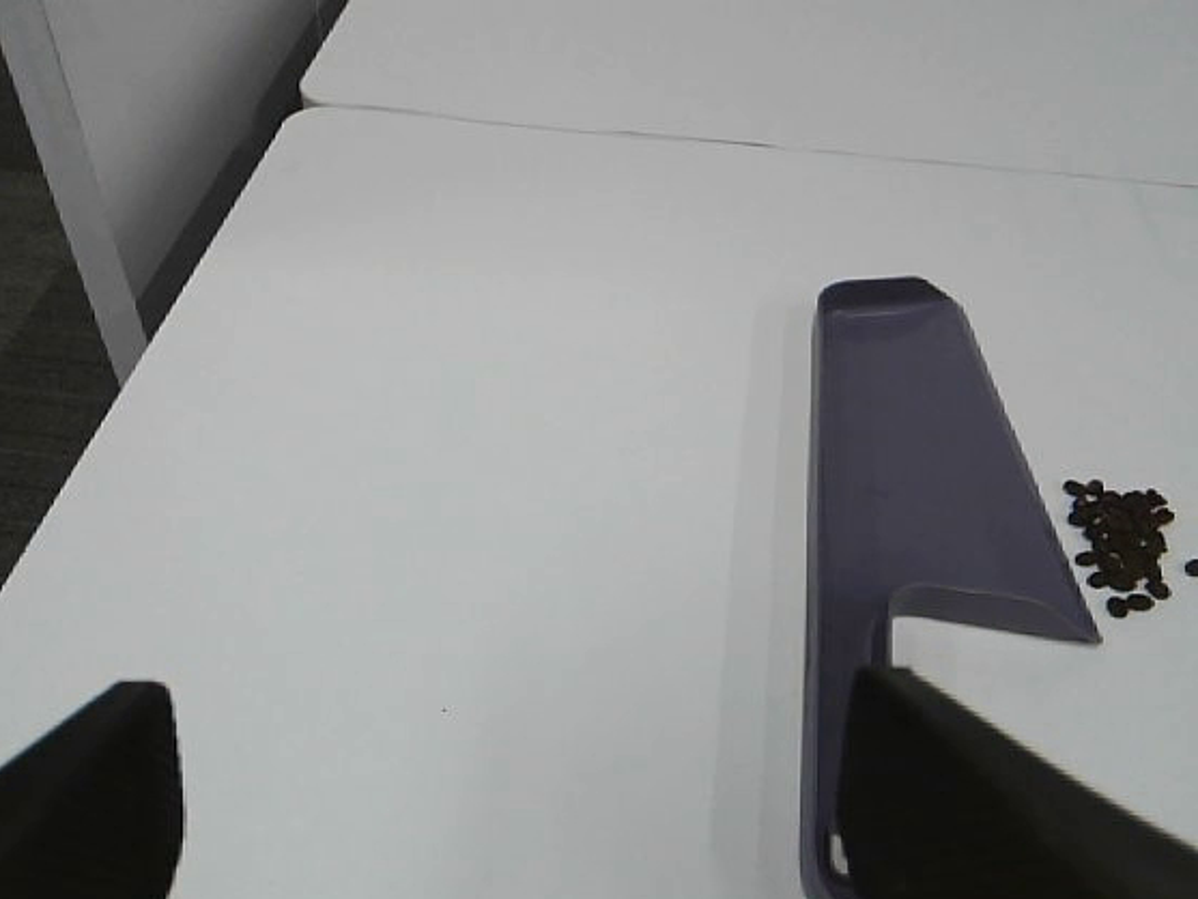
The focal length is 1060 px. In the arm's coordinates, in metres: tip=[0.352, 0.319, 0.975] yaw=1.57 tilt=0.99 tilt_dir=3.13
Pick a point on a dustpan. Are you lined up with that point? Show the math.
Dustpan: at (908, 461)
Going straight down, the gripper lands: below the picture
Error right in the picture: about 0.209 m
Error up in the picture: about 0.264 m
Picture right, in the arm's axes = (cos(yaw), sin(yaw)) = (cos(1.57), sin(1.57)) = (0.001, 1.000)
Picture up, in the arm's axes = (-sin(yaw), cos(yaw)) = (-1.000, 0.001)
Move = error right * picture right + error up * picture up = 0.209 * (0.001, 1.000) + 0.264 * (-1.000, 0.001) = (-0.264, 0.209) m
Goal = tip + move = (0.352, 0.319) + (-0.264, 0.209) = (0.088, 0.528) m
Length of the move = sqrt((-0.264)^2 + 0.209^2) = 0.337 m
Lined up (within 0.02 m)? 0.337 >= 0.02, so no
